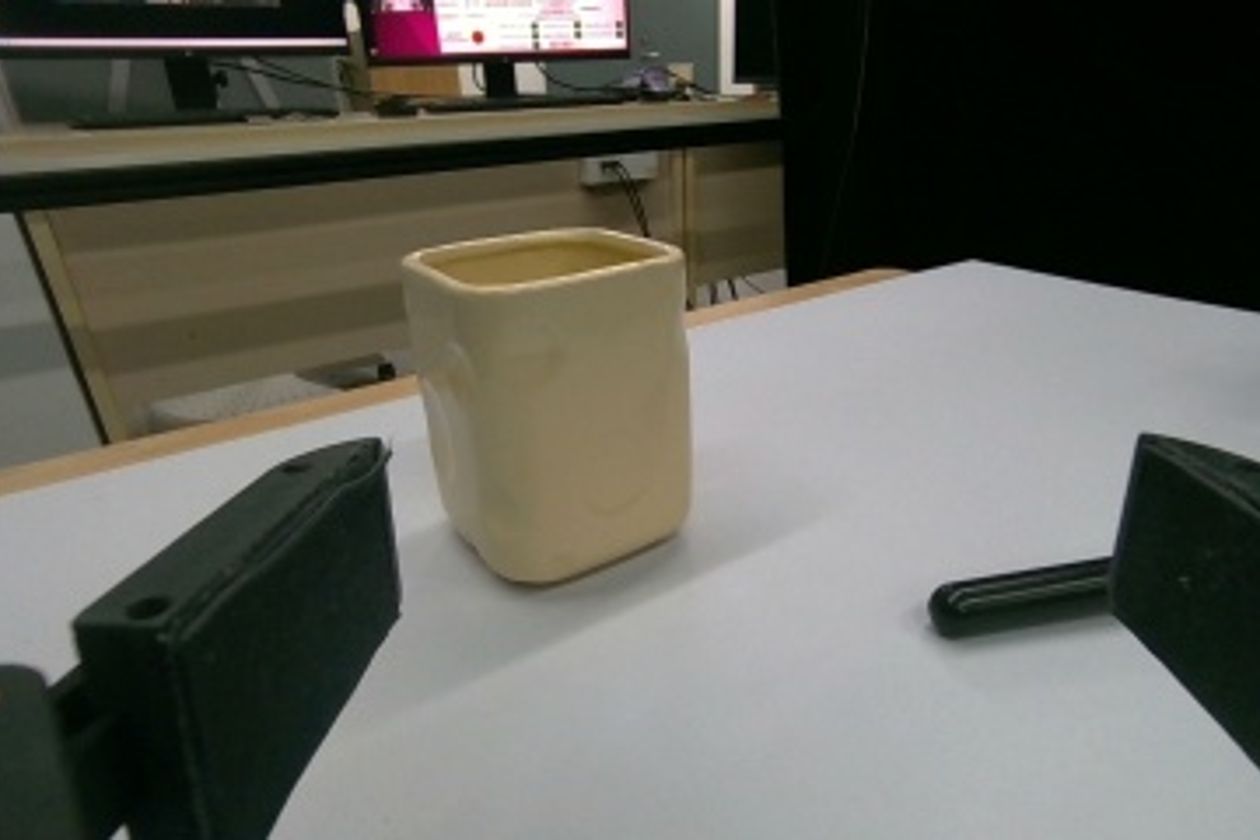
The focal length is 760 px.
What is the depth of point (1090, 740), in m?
0.20
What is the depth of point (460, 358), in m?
0.23
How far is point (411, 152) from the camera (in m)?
1.10
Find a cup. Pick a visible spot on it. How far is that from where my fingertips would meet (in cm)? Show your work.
Where the fingertips would meet: at (734, 469), depth ≈ 11.4 cm
Cup: at (551, 404), depth ≈ 23.8 cm
Ahead = object depth - fingertip depth = 23.8 - 11.4 = 12.4 cm
Right of the fingertips ≈ -4.7 cm
Down from the fingertips ≈ -1.2 cm
Straight-line distance = √(ahead² + right² + down²) = √(12.4² + (-4.7)² + (-1.2)²) = 13.3 cm
